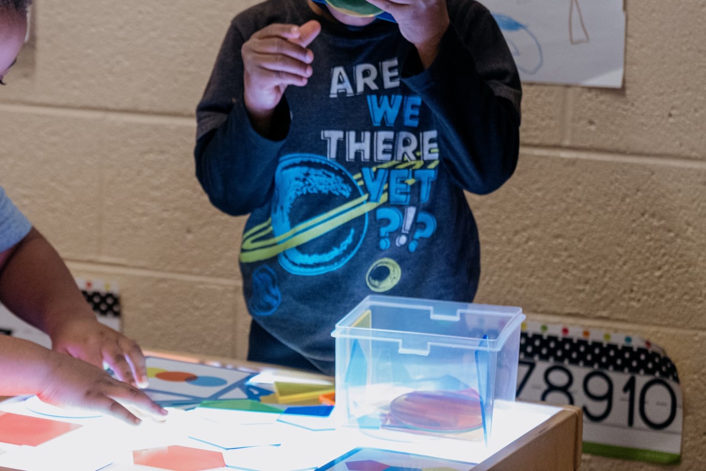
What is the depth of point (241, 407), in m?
2.583
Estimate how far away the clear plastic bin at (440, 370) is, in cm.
252.0
